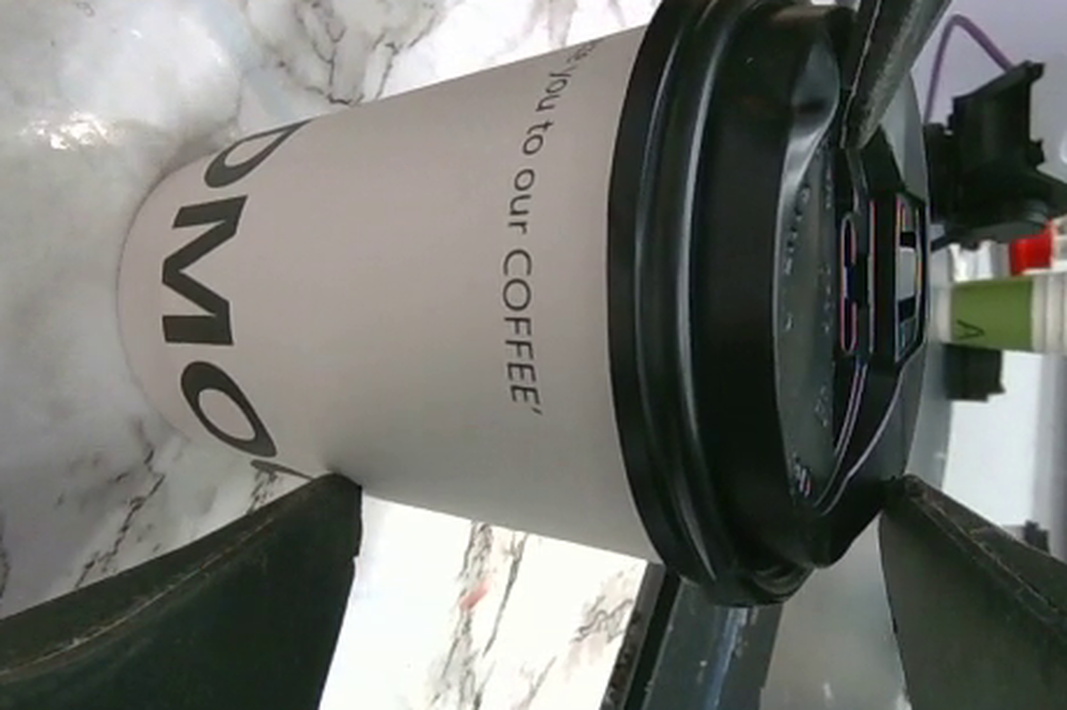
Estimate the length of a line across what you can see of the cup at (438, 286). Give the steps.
Physical size ≈ 12.2 cm
Edge pixels: (121, 286), (864, 286)
Apparent size = 864 − 121 = 743 px
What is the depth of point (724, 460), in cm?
10.6
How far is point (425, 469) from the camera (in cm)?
12.8
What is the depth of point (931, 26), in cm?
12.2
